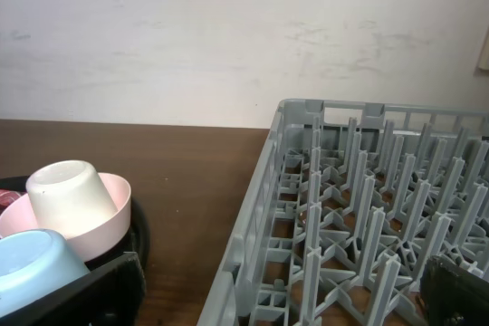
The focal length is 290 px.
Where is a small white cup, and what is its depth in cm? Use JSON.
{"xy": [73, 205], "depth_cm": 29.6}
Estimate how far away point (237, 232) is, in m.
0.209
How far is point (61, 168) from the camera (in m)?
0.296
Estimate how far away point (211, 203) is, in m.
0.402
